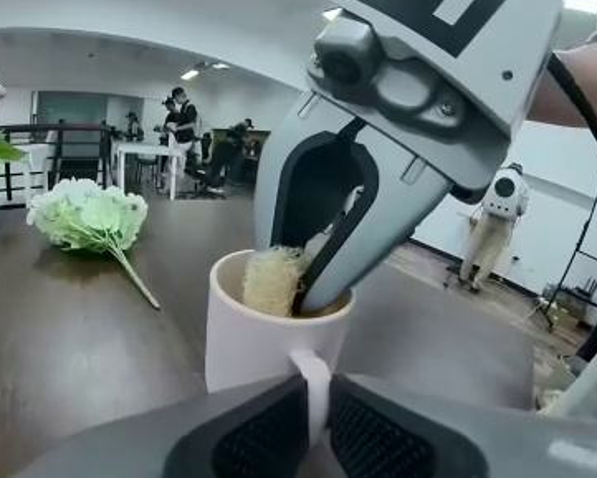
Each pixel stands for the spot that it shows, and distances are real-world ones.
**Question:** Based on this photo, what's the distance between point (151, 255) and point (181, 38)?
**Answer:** About 371.9 cm.

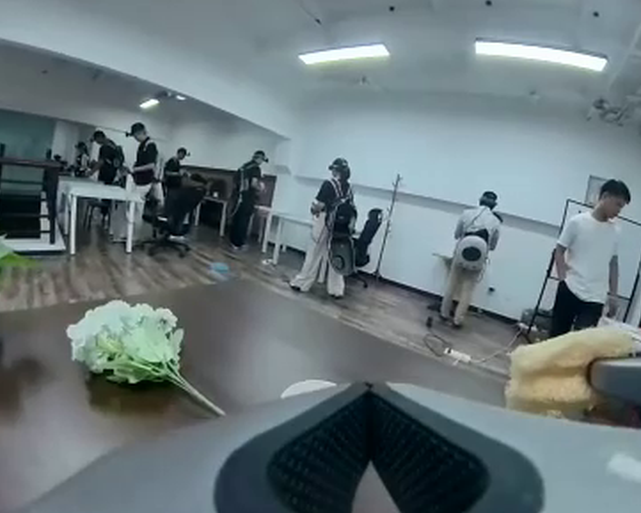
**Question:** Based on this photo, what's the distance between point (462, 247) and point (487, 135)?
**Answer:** About 182.7 cm.

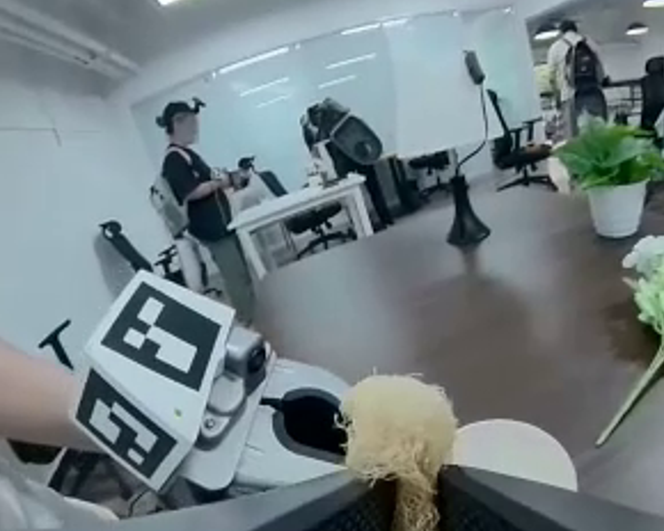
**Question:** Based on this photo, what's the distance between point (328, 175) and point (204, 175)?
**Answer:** About 86.5 cm.

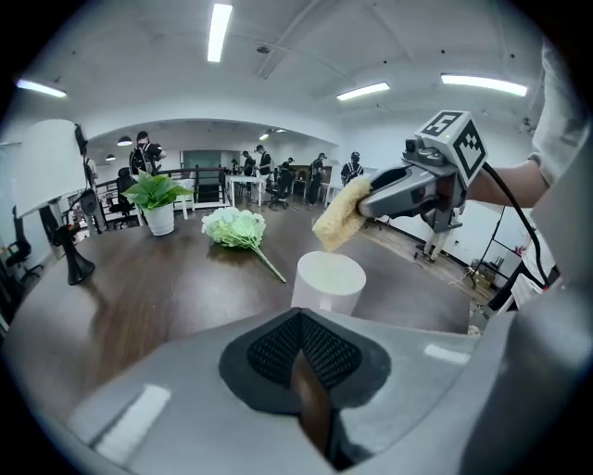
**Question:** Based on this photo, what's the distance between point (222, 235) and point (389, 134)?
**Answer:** About 406.8 cm.

